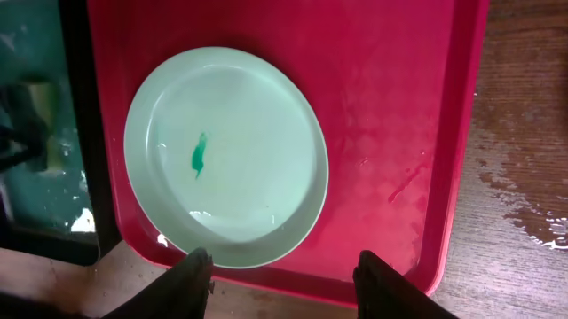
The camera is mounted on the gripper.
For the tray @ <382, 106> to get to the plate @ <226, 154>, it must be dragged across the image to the left.
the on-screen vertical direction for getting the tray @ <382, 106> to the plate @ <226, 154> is down
